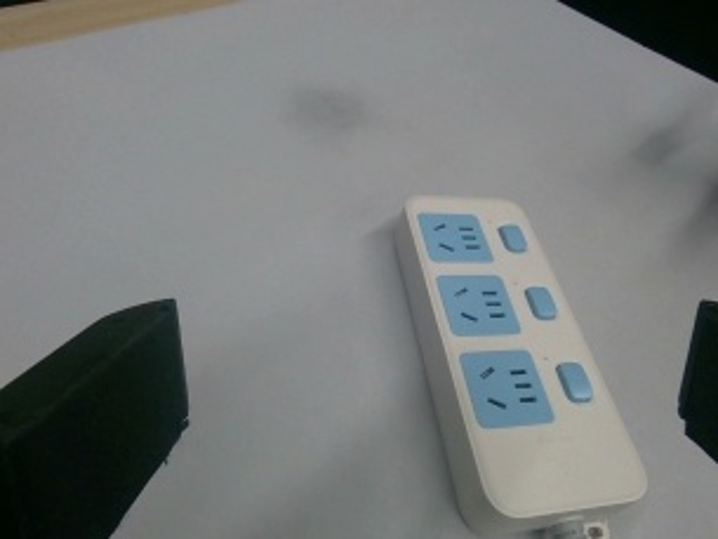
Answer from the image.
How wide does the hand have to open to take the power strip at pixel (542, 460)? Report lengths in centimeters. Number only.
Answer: 7.3
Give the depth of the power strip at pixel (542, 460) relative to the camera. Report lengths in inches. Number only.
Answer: 7.6
